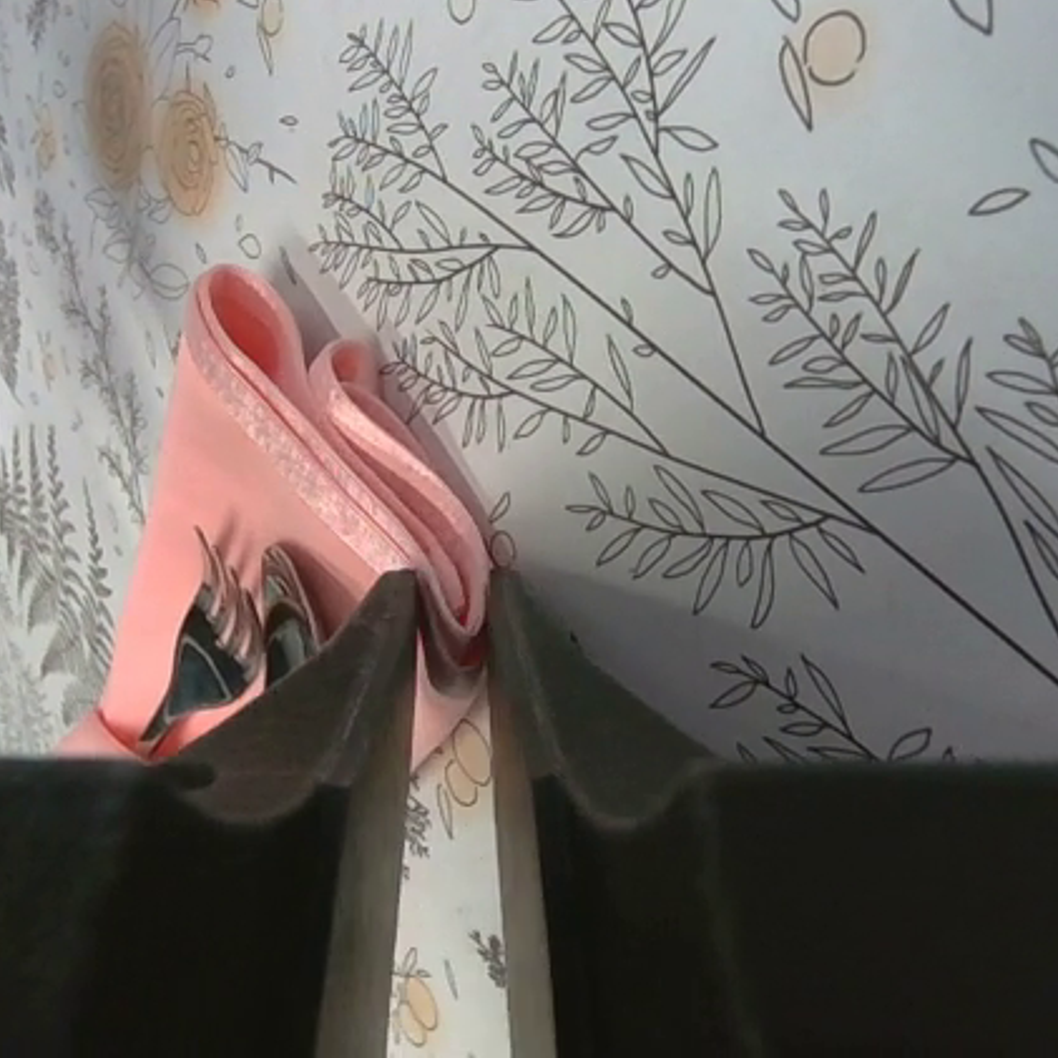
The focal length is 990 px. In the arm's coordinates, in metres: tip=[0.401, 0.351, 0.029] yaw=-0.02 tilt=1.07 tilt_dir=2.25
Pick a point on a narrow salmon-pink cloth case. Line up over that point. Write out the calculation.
Narrow salmon-pink cloth case: pixel (285, 453)
Going straight down, the gripper lands at: (458, 591)
Error right in the picture ≈ -0.035 m
Error up in the picture ≈ 0.018 m
Picture right, in the arm's axes = (cos(yaw), sin(yaw)) = (cos(-0.02), sin(-0.02)) = (1.000, -0.020)
Picture up, in the arm's axes = (-sin(yaw), cos(yaw)) = (0.020, 1.000)
Move = error right · picture right + error up · picture up = -0.035 · (1.000, -0.020) + 0.018 · (0.020, 1.000) = (-0.035, 0.019) m
Goal = tip + move = (0.401, 0.351) + (-0.035, 0.019) = (0.366, 0.370) m
Distance to move = √((-0.035)² + 0.019²) = 0.040 m
Already lined up (within 0.02 m)? 0.040 ≥ 0.02, so no
